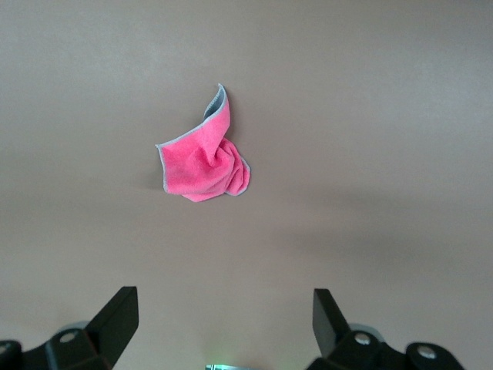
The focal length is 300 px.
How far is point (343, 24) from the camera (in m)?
0.489
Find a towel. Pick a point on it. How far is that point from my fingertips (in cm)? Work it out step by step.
Where the fingertips would meet: at (228, 294), depth ≈ 16.4 cm
Towel: at (204, 157), depth ≈ 52.5 cm
Forward = object depth - fingertip depth = 52.5 - 16.4 = 36.1 cm
Right of the fingertips ≈ -6.6 cm
Down from the fingertips ≈ -11.0 cm
Distance = √(forward² + right² + down²) = √(36.1² + (-6.6)² + (-11.0)²) = 38.3 cm
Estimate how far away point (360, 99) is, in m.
0.518
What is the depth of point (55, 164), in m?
0.558
